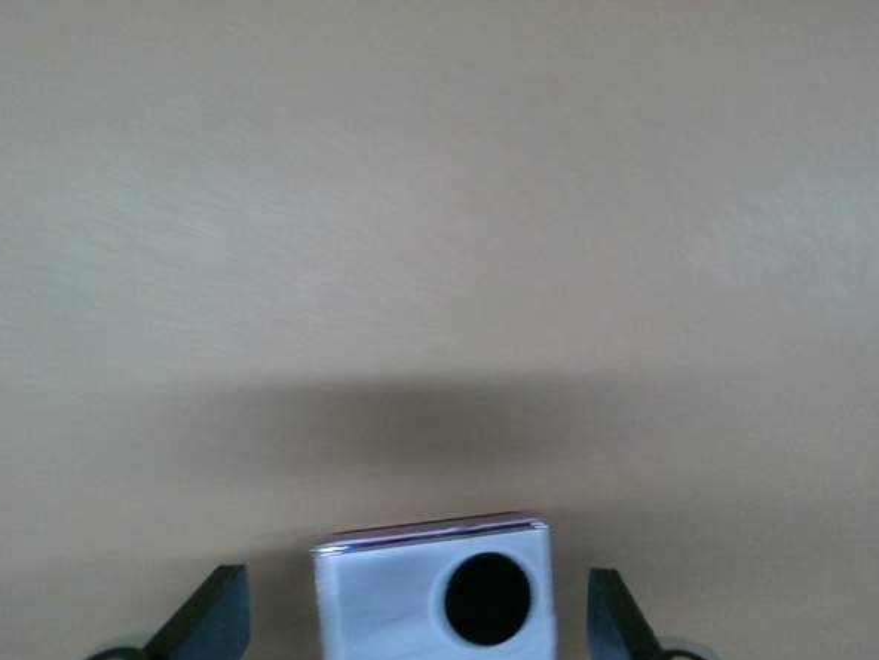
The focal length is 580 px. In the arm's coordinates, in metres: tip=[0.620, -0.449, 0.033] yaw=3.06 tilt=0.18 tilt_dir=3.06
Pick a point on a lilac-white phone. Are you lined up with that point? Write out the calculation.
Lilac-white phone: pixel (409, 626)
Where the gripper would land: (415, 565)
Gap right in the picture ≈ -0.002 m
Gap up in the picture ≈ -0.019 m
Picture right, in the arm's axes = (cos(yaw), sin(yaw)) = (cos(3.06), sin(3.06)) = (-0.997, 0.082)
Picture up, in the arm's axes = (-sin(yaw), cos(yaw)) = (-0.082, -0.997)
Move = gap right * picture right + gap up * picture up = -0.002 * (-0.997, 0.082) + (-0.019) * (-0.082, -0.997) = (0.004, 0.019) m
Goal = tip + move = (0.620, -0.449) + (0.004, 0.019) = (0.624, -0.430) m
Distance to move = sqrt(0.004^2 + 0.019^2) = 0.019 m
Lined up (within 0.02 m)? 0.019 < 0.02, so yes
